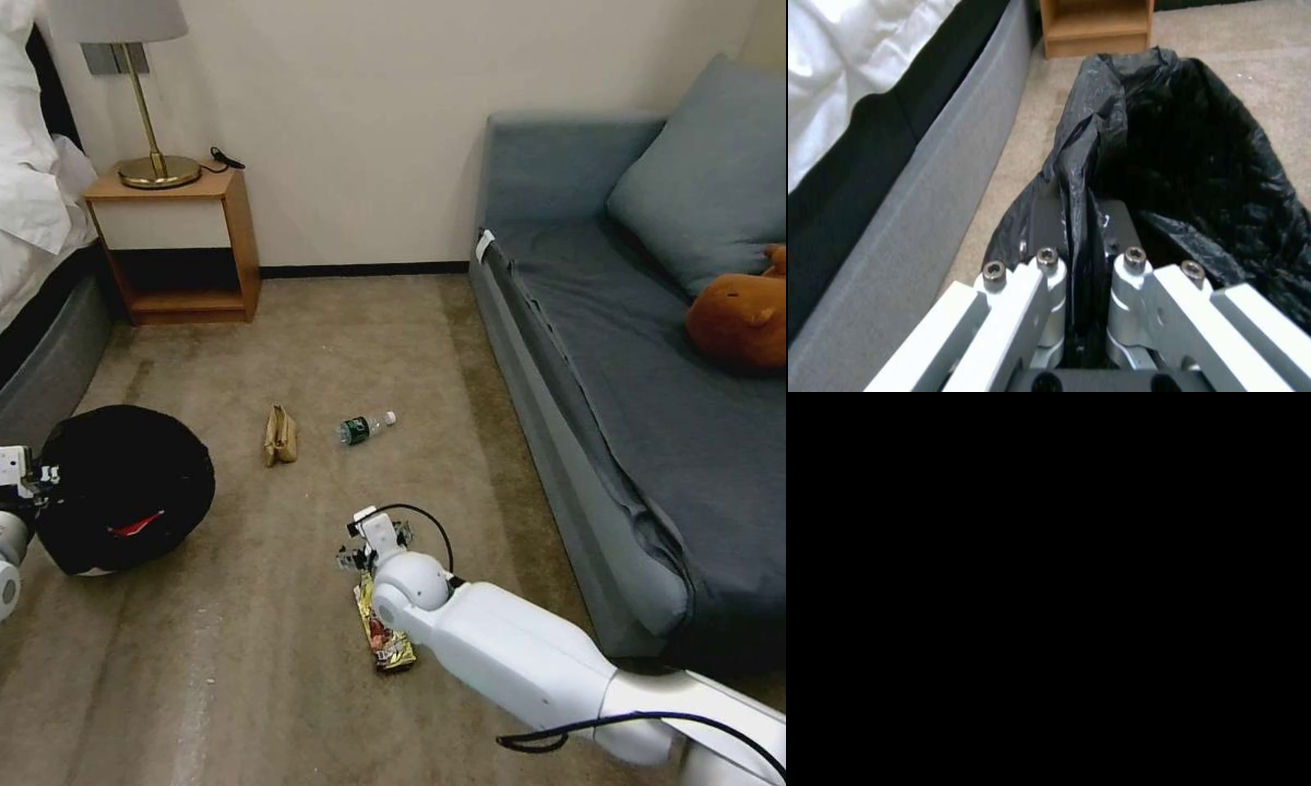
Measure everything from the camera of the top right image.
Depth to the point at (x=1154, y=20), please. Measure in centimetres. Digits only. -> 115.9
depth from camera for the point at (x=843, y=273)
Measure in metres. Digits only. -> 0.354
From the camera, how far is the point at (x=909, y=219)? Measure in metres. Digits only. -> 0.444
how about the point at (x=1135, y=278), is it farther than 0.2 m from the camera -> no
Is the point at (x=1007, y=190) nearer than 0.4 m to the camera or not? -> no
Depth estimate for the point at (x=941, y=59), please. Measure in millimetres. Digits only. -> 555
